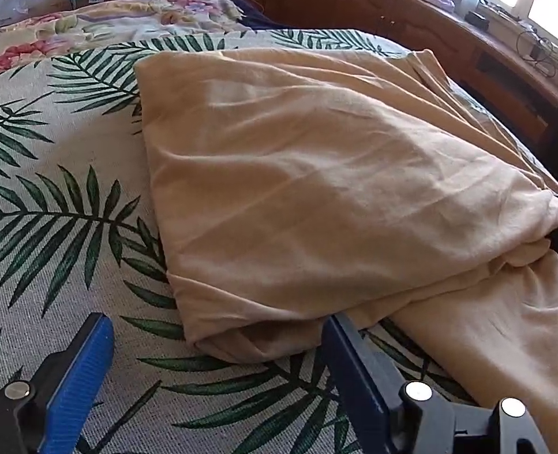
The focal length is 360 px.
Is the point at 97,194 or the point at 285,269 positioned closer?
the point at 285,269

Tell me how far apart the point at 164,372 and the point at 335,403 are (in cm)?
6.2

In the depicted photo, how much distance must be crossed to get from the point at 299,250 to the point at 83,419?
87mm

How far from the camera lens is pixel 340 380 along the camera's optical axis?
9.5cm

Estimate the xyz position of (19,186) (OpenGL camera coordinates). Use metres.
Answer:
(-0.124, 0.020, -0.139)

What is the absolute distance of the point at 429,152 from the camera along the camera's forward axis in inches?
6.11

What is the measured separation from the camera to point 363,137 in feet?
0.491

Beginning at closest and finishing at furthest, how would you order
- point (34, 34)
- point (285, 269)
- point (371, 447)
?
point (371, 447), point (285, 269), point (34, 34)

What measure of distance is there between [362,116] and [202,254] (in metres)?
0.095

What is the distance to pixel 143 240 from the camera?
140mm

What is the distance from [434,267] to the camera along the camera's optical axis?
132 millimetres

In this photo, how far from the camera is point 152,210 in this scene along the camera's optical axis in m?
0.150

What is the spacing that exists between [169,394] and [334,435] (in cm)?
5.9

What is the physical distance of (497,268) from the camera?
6.29 inches

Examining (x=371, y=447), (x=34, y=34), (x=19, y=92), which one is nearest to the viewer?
(x=371, y=447)

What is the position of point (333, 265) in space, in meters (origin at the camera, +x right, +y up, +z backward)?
(0.019, -0.013, -0.122)

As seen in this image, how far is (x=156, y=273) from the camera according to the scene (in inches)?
5.20

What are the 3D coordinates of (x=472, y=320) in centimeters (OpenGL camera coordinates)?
(8.8, -4.0, -13.9)

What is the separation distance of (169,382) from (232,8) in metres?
1.327

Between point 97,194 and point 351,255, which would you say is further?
point 97,194

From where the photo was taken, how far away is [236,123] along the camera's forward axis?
150mm

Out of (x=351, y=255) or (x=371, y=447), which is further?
(x=351, y=255)

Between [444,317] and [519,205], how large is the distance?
9.7cm
